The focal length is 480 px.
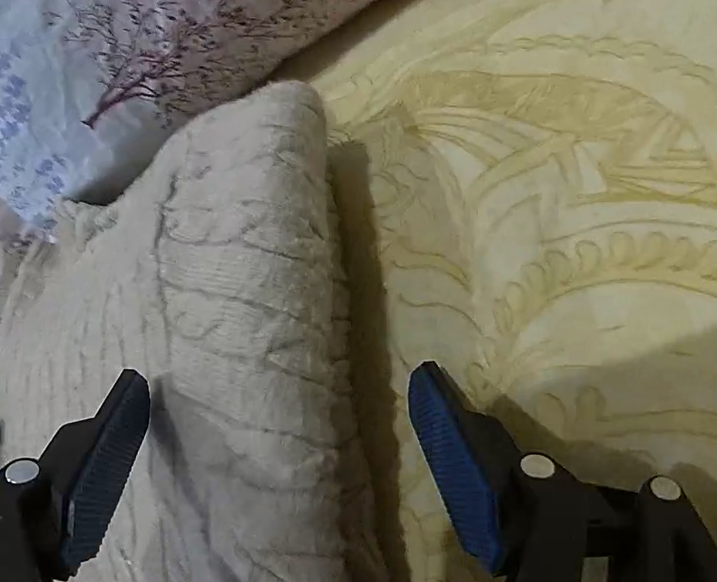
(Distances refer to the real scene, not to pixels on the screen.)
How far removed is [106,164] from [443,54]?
164 mm

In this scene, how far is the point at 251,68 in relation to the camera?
0.576 ft

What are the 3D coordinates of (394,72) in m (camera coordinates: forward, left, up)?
(0.154, -0.014, 0.075)

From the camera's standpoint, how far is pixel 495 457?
0.274 ft

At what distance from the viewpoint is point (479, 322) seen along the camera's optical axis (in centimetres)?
11.8

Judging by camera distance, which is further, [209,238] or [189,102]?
[189,102]

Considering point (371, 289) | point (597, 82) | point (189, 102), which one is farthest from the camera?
point (189, 102)

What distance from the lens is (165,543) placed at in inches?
4.41

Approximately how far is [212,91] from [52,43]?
7.3cm

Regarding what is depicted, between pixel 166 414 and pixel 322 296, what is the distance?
5.5 centimetres

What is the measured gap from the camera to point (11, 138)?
7.46 inches

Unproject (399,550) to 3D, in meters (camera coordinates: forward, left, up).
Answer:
(0.115, -0.013, -0.070)

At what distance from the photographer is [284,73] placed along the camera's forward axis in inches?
7.52

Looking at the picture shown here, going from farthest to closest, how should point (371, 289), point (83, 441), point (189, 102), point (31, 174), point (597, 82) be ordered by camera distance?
point (31, 174) → point (189, 102) → point (371, 289) → point (597, 82) → point (83, 441)

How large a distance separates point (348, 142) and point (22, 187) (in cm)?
20.0

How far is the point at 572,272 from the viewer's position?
10.5 centimetres

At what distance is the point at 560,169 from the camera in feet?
0.367

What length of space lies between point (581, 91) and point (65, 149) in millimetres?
222

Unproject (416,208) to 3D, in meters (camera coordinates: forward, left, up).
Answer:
(0.138, -0.017, 0.024)

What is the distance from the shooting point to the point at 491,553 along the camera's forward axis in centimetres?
7.0

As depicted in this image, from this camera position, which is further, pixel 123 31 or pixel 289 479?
pixel 123 31

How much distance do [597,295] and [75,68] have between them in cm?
20.0
